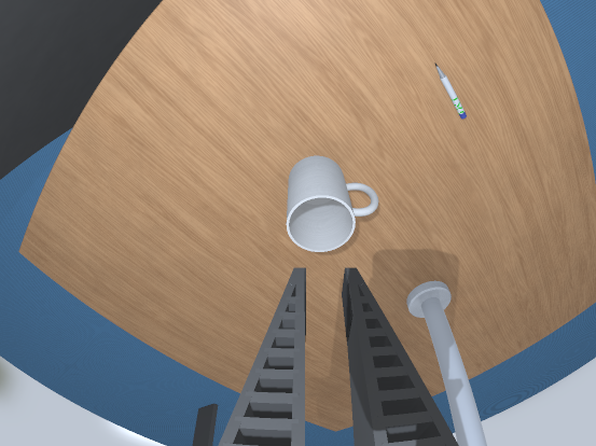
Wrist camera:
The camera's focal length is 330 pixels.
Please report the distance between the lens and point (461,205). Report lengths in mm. about 486 millimeters
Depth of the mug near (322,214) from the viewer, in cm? about 45.8 centimeters
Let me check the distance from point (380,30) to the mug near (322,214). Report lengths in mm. about 260 millimeters
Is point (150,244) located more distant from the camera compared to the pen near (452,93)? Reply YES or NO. YES
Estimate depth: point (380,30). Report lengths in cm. about 34.4 centimeters
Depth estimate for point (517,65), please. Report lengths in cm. about 35.2 centimeters
